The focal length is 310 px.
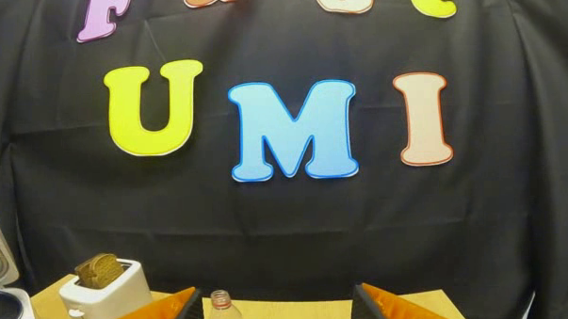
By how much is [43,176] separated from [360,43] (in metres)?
1.192

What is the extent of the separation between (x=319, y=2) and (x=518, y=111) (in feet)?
2.679

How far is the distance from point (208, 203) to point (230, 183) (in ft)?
0.316

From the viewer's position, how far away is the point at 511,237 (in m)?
0.817

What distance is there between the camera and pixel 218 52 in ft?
2.898

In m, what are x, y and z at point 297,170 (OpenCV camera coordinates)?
(0.038, 0.037, 0.871)

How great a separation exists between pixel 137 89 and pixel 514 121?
50.11 inches

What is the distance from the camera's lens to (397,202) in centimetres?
85.5

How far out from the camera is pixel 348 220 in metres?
0.862

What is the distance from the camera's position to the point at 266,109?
877 mm

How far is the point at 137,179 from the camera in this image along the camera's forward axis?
872 millimetres

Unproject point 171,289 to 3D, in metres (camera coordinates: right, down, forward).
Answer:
(-0.373, 0.493, 0.876)

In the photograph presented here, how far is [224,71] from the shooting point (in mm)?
882

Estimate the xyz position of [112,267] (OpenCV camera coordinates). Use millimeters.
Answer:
(-383, 274, 558)

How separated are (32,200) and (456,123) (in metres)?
1.499

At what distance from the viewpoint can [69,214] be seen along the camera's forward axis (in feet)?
2.740

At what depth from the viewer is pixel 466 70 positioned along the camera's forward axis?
2.786 feet

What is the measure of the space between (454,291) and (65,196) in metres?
1.394
